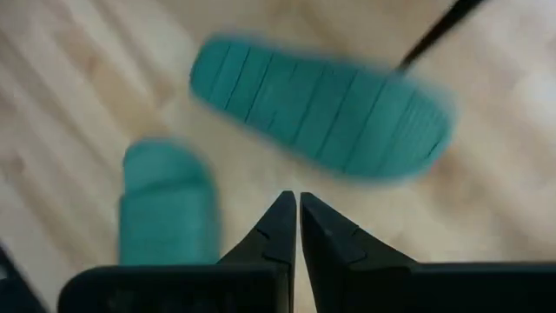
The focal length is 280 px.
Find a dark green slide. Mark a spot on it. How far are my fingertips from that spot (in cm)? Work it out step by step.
Where the fingertips would meet: at (304, 204), depth ≈ 10.9 cm
Dark green slide: at (168, 212), depth ≈ 28.4 cm
Ahead = object depth - fingertip depth = 28.4 - 10.9 = 17.5 cm
Right of the fingertips ≈ -11.9 cm
Down from the fingertips ≈ 3.8 cm
Distance = √(ahead² + right² + down²) = √(17.5² + (-11.9)² + 3.8²) = 21.5 cm
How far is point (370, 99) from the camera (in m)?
0.244
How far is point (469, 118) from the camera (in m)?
0.295
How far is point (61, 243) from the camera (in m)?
0.375
